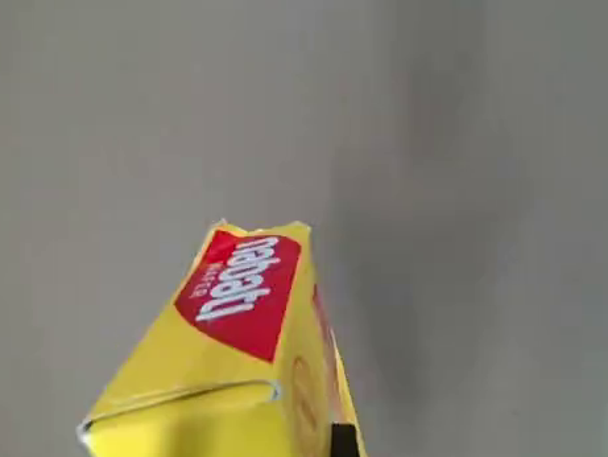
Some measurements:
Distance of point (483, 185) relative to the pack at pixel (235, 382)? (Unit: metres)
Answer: 0.376 m
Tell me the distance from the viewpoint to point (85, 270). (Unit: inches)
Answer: 19.0 in
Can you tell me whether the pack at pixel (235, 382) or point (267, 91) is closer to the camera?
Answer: the pack at pixel (235, 382)
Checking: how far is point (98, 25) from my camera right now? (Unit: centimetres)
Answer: 38.8 cm
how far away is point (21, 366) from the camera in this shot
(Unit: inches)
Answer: 21.3 in
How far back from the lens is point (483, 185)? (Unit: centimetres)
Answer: 42.0 cm
